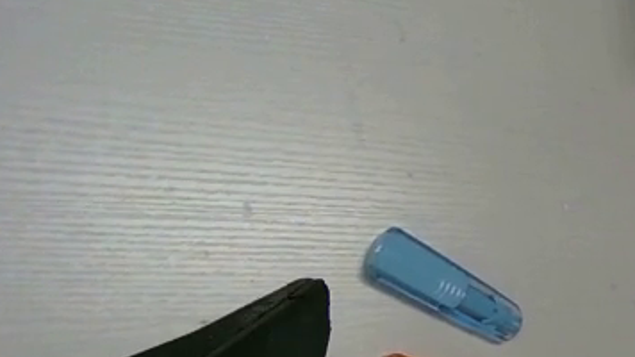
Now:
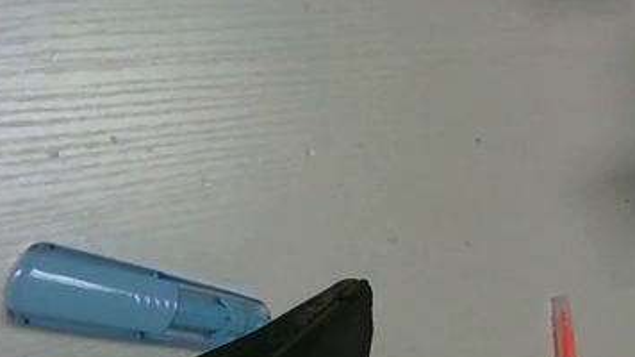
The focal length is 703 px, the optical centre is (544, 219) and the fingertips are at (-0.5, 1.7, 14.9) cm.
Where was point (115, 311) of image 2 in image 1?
[428, 287]
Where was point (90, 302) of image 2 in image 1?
[414, 277]
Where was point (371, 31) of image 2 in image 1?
[619, 129]
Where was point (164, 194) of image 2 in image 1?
[468, 216]
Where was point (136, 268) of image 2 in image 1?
[447, 261]
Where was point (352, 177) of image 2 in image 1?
[590, 233]
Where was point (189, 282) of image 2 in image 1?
[477, 280]
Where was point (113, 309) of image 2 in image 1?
[427, 286]
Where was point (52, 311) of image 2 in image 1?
[393, 275]
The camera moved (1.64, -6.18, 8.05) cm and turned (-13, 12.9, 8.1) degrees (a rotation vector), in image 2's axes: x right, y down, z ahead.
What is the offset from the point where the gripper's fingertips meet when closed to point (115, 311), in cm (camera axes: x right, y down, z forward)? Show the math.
Same point in image 1: (428, 287)
Lens distortion: small
With the camera's turn undone = (428, 287) rotated by (13, -12.9, -8.1) degrees = (256, 154)
Parallax in y = 154 - 311 = -157 px
Pixels from centre = 154 - 219 = -65 px
Depth = (focal length × move down - pixels from centre × move ahead) / parallax = (703 × (-6.18) - (-65) × 8.05) / (-157) = (-4344.54 - (-523.25)) / (-157) = -3821.29 / (-157) = 24.3 cm
Right of the camera ≈ -15.1 cm
Down from the camera ≈ 3.2 cm
Offset = (right, down, depth) - fingertips = (-15.1, 3.2, 24.3) - (-0.5, 1.7, 14.9) = (-14.6, 1.5, 9.4) cm
Between the fingers? no
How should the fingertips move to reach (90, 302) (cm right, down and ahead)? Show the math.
Same point in image 1: (414, 277)
Lens distortion: small
With the camera's turn undone = (414, 277) rotated by (13, -12.9, -8.1) degrees = (238, 146)
Parallax in y = 146 - 302 = -156 px
Pixels from centre = 146 - 219 = -73 px
Depth = (focal length × move down - pixels from centre × move ahead) / parallax = (703 × (-6.18) - (-73) × 8.05) / (-156) = (-4344.54 - (-587.65)) / (-156) = -3756.89 / (-156) = 24.1 cm
Right of the camera ≈ -15.8 cm
Down from the camera ≈ 2.9 cm
Offset = (right, down, depth) - fingertips = (-15.8, 2.9, 24.1) - (-0.5, 1.7, 14.9) = (-15.3, 1.2, 9.2) cm
Between the fingers? no
